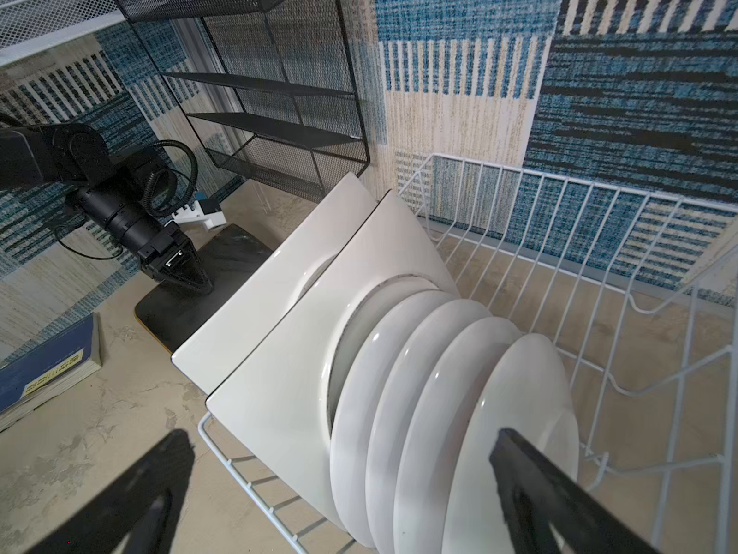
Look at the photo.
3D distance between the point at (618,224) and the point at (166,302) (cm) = 65.4
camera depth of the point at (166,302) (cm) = 47.7
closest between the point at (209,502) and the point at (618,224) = point at (209,502)
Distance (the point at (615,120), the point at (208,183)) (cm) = 76.6
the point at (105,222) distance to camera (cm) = 38.8
